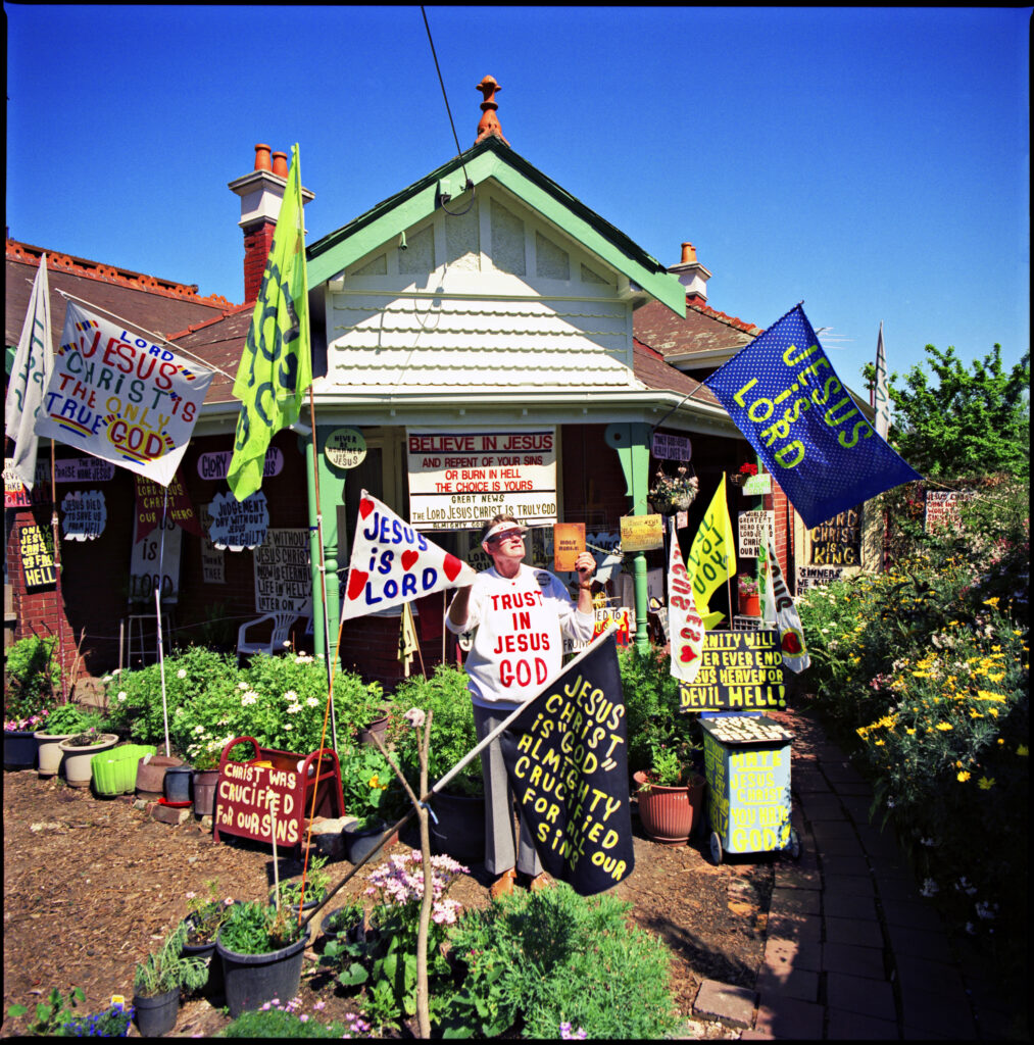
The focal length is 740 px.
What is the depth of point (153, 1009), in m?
3.31
